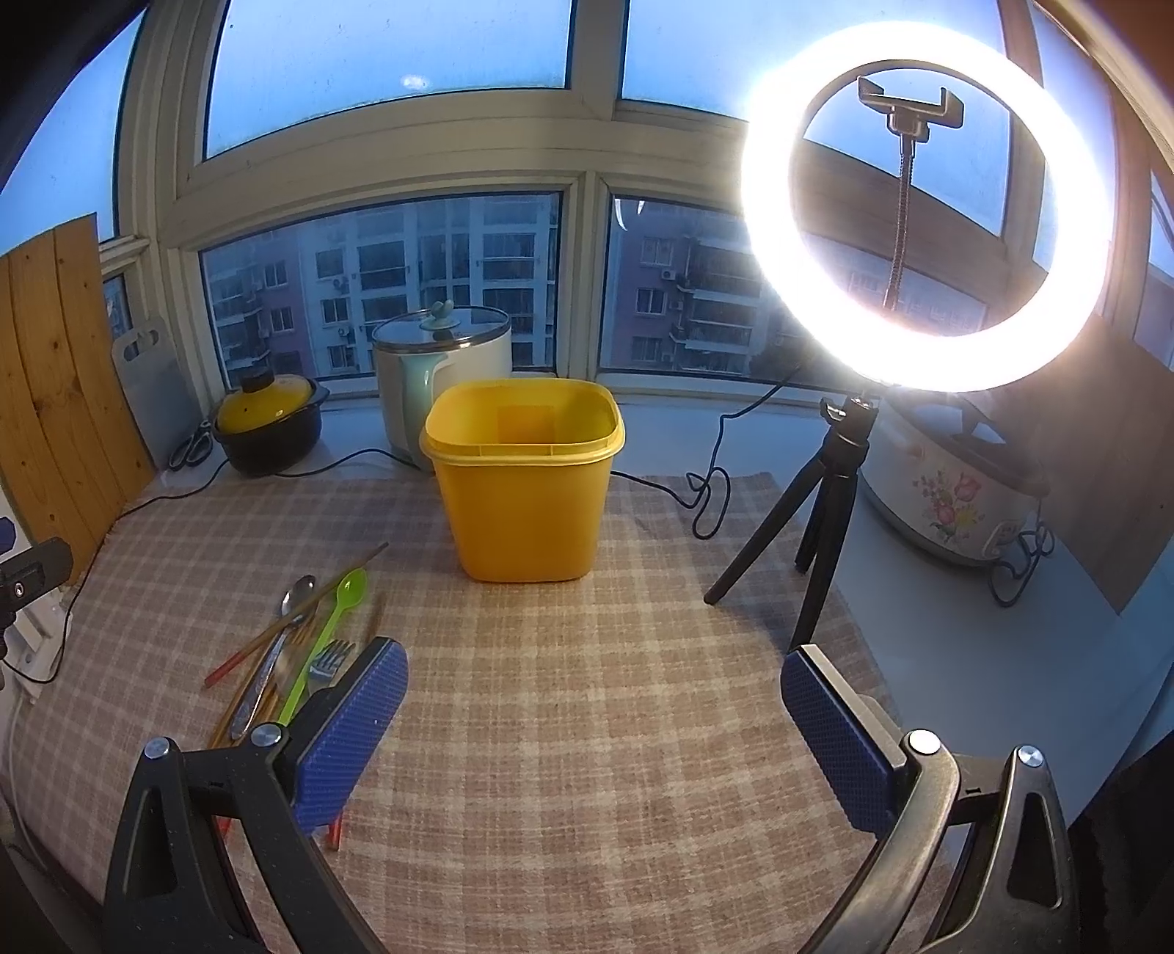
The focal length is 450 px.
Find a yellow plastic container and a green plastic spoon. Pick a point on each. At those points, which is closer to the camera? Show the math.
Yellow plastic container: at (523, 452), depth ~ 28.7 cm
Green plastic spoon: at (352, 588), depth ~ 35.0 cm
Depths: 28.7 < 35.0
Closer: yellow plastic container
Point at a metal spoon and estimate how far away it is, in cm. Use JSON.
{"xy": [303, 588], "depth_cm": 33.5}
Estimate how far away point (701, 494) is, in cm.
48.8
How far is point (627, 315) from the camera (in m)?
0.640
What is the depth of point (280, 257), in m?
0.506
